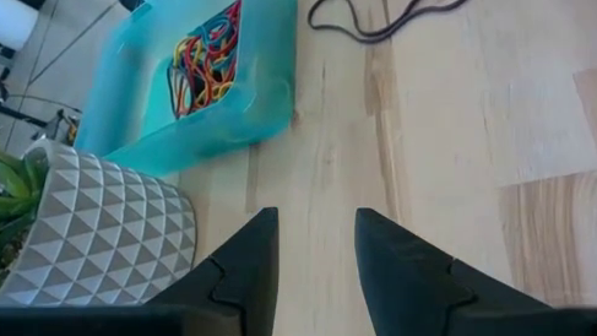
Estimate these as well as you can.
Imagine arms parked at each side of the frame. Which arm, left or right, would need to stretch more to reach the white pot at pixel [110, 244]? Right
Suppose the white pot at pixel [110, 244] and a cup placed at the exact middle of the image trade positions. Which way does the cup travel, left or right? Left
